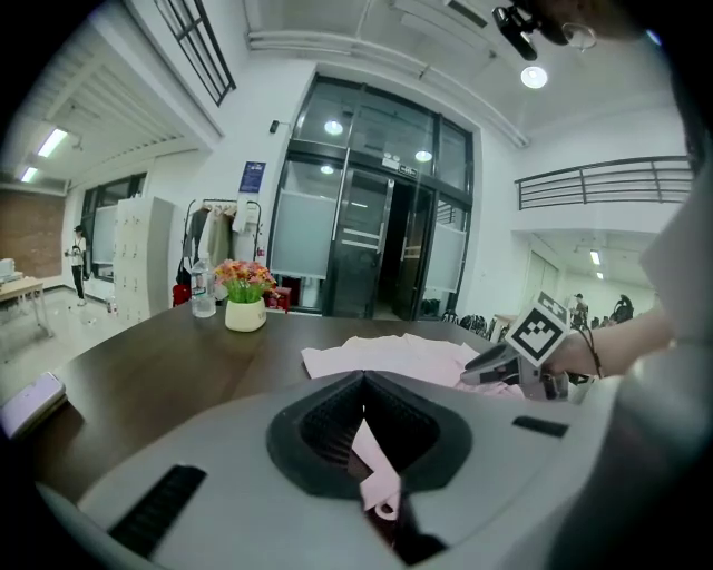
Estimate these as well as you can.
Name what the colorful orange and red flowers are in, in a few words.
A small pale pot
Estimate depth: the garment at pixel (384, 354). Report lengths in feet. Format: JSON
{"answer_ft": 1.3}
How far does the camera sit from the spot at (423, 218)? Report lengths in feet. Format: JSON
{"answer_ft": 9.3}
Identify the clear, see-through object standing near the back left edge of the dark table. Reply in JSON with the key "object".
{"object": "plastic bottle"}
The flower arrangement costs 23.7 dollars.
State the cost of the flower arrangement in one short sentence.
The flower arrangement costs 23.7 dollars.
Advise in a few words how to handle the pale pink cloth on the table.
Pinch an edge and lift gently
